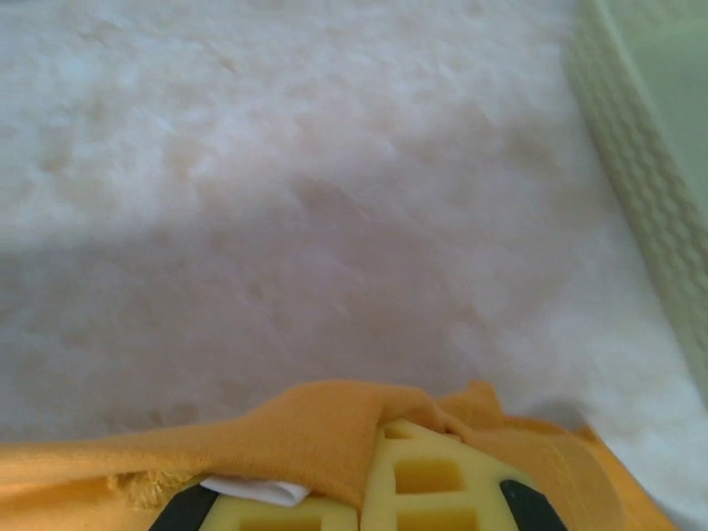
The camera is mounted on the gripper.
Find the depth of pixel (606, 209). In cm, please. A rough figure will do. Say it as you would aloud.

Thirty centimetres

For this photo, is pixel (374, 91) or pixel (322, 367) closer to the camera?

Pixel (322, 367)

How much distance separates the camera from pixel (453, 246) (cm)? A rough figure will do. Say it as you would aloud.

Thirty-one centimetres

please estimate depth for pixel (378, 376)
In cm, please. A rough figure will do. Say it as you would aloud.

Twenty-nine centimetres

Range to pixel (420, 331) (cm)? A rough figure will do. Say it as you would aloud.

Thirty centimetres

